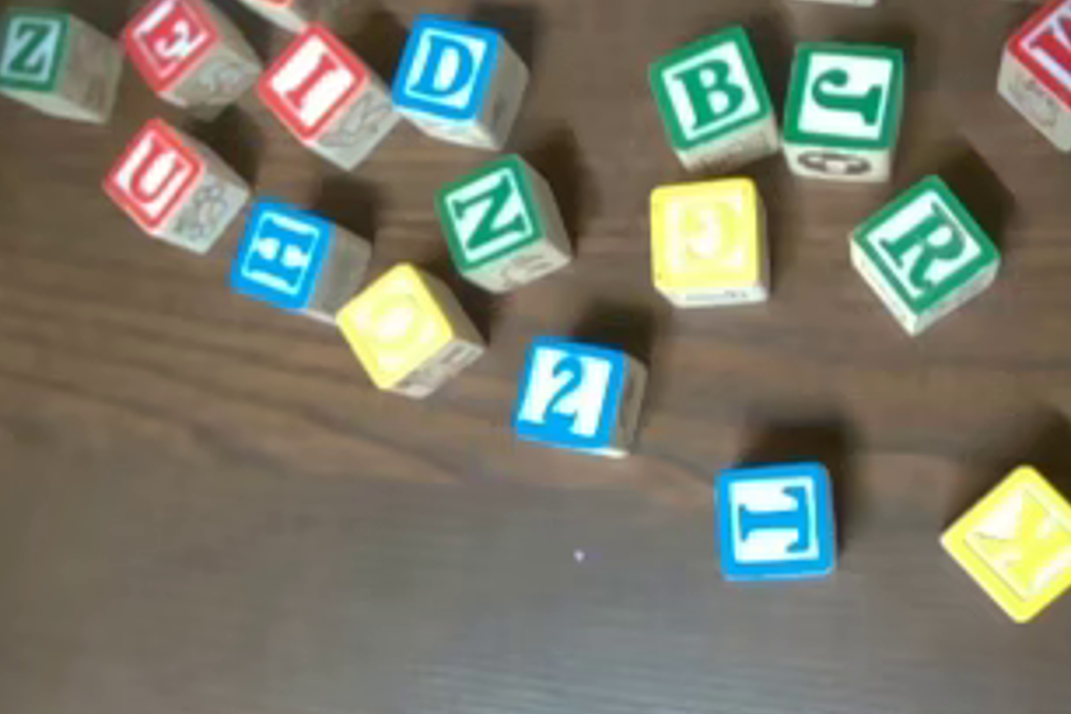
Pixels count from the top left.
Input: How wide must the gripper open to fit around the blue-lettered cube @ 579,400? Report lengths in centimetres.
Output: 4 cm
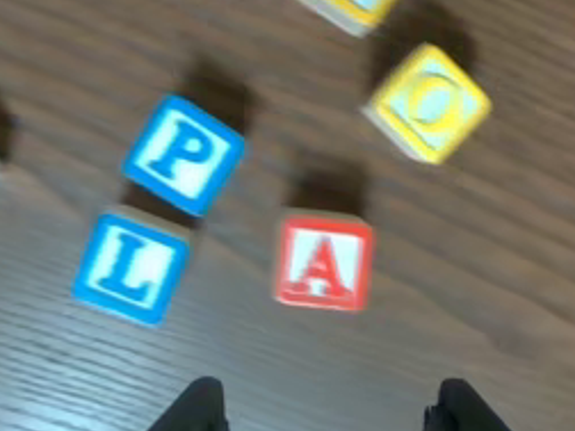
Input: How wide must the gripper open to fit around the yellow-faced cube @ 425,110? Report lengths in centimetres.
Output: 3 cm
